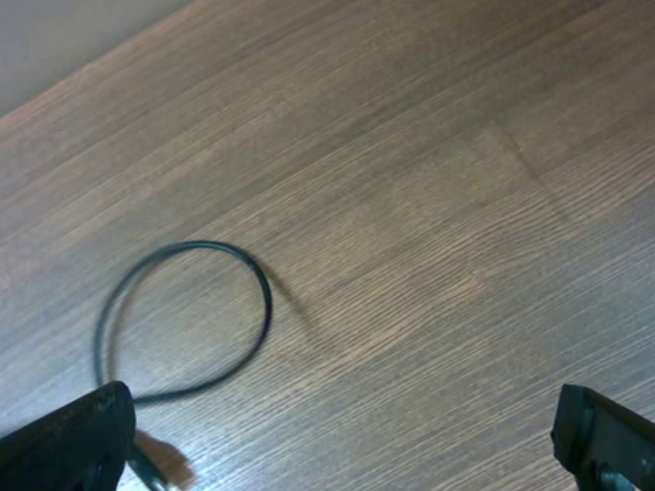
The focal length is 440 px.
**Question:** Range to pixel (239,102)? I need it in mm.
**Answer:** Its depth is about 384 millimeters.

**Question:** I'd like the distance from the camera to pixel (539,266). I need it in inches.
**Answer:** It's about 11.0 inches away.

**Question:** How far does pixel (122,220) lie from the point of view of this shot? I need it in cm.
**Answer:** Depth: 37.2 centimeters.

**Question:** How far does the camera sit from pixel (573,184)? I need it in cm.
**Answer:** The depth is 29.3 centimeters.

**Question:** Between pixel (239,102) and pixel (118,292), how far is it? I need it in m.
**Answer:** Somewhere around 0.184 meters.

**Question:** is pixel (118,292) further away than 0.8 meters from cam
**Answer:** No

